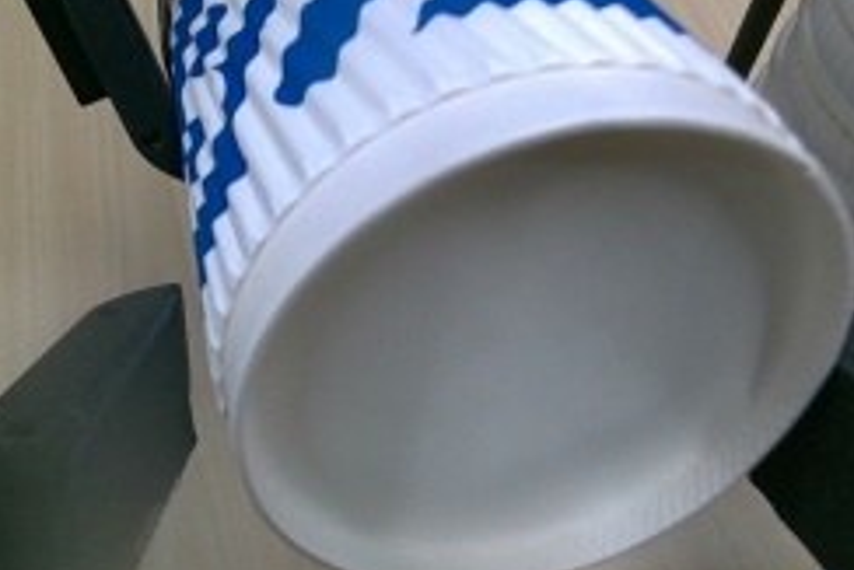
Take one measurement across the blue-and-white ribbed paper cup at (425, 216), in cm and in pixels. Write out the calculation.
True size ≈ 5.1 cm
Edge pixels: (197, 245), (815, 167)
Apparent size = √((815 − 197)² + (245 − 167)²) = 623 px
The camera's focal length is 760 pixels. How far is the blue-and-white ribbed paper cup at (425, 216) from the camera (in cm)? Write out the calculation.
Depth = focal length × true size ÷ apparent size = 760 × 5.1 ÷ 623 = 6.2 cm
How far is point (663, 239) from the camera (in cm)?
6.6
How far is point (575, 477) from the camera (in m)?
0.081
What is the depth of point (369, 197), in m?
0.054
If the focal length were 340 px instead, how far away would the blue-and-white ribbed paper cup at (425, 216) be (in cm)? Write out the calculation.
Depth = focal length × true size ÷ apparent size = 340 × 5.1 ÷ 623 = 2.8 cm
